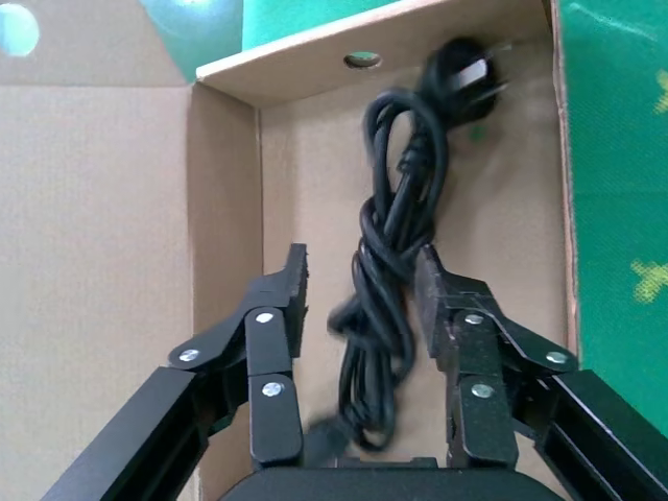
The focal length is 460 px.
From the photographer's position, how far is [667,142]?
0.628 ft

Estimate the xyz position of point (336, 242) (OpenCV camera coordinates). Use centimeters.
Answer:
(0.1, -0.4, 25.0)

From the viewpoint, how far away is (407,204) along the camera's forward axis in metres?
0.201

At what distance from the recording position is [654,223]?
0.635ft

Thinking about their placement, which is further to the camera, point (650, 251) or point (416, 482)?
point (650, 251)

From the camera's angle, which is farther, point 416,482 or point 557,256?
point 557,256

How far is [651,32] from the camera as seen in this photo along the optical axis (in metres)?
0.194

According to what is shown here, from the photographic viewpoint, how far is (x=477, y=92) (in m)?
0.198

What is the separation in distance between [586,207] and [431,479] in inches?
6.98

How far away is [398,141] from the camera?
229mm

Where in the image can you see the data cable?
[395,240]

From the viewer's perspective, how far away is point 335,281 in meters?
0.250

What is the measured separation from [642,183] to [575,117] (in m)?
0.041

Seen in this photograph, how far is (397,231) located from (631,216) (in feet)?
0.338

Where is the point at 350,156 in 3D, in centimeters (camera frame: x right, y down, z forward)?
(0.9, -5.1, 24.6)

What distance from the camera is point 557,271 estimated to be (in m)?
0.203

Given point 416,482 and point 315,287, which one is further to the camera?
point 315,287
